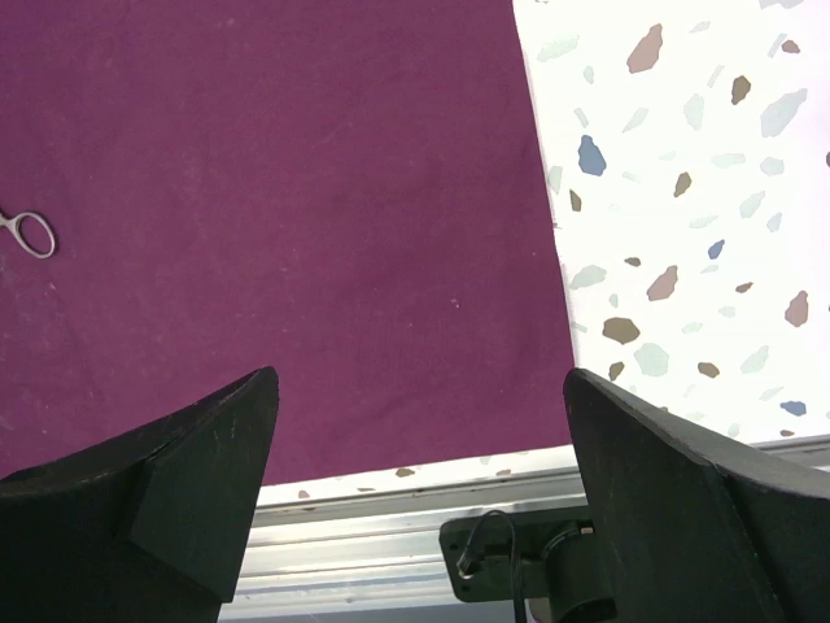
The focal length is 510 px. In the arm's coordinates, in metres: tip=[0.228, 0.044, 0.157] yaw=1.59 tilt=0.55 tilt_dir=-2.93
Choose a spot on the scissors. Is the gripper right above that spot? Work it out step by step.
Scissors: at (13, 223)
Spot straight below the gripper: (454, 264)
Gap right in the picture ≈ -0.268 m
Gap up in the picture ≈ 0.021 m
Picture right, in the arm's axes = (cos(yaw), sin(yaw)) = (cos(1.59), sin(1.59)) = (-0.019, 1.000)
Picture up, in the arm's axes = (-sin(yaw), cos(yaw)) = (-1.000, -0.019)
Move = gap right × picture right + gap up × picture up = -0.268 × (-0.019, 1.000) + 0.021 × (-1.000, -0.019) = (-0.016, -0.268) m
New position = tip + move = (0.228, 0.044) + (-0.016, -0.268) = (0.212, -0.224) m
Length of the move = √((-0.016)² + (-0.268)²) = 0.268 m
Lined up (within 0.02 m)? 0.268 ≥ 0.02, so no
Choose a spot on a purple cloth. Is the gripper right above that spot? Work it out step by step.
Purple cloth: at (298, 187)
Spot straight below the gripper: (454, 264)
Gap right in the picture ≈ -0.086 m
Gap up in the picture ≈ 0.043 m
Picture right, in the arm's axes = (cos(yaw), sin(yaw)) = (cos(1.59), sin(1.59)) = (-0.019, 1.000)
Picture up, in the arm's axes = (-sin(yaw), cos(yaw)) = (-1.000, -0.019)
Move = gap right × picture right + gap up × picture up = -0.086 × (-0.019, 1.000) + 0.043 × (-1.000, -0.019) = (-0.041, -0.087) m
New position = tip + move = (0.228, 0.044) + (-0.041, -0.087) = (0.187, -0.043) m
Length of the move = √((-0.041)² + (-0.087)²) = 0.096 m
Lined up (within 0.02 m)? 0.096 ≥ 0.02, so no
